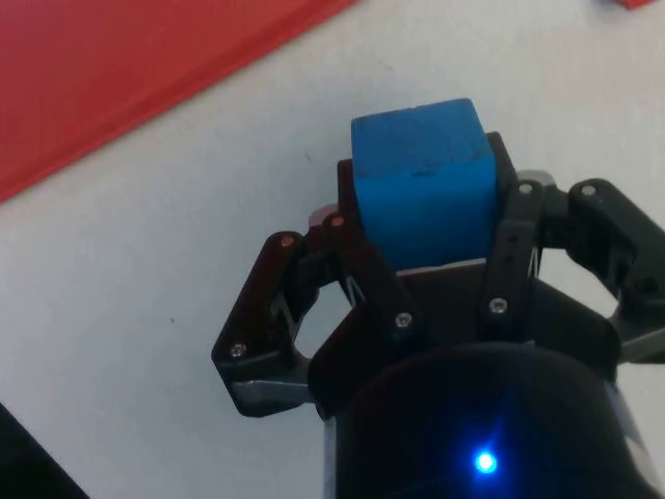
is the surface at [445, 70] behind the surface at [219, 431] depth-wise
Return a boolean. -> false
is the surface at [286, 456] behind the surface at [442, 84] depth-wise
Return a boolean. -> true
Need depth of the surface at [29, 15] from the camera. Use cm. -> Close to 35.2 cm.
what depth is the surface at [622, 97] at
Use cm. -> It's about 36.1 cm away.
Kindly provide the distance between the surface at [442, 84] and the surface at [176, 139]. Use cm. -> Estimated: 16.3 cm.
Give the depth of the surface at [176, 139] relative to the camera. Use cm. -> Maybe 39.0 cm.
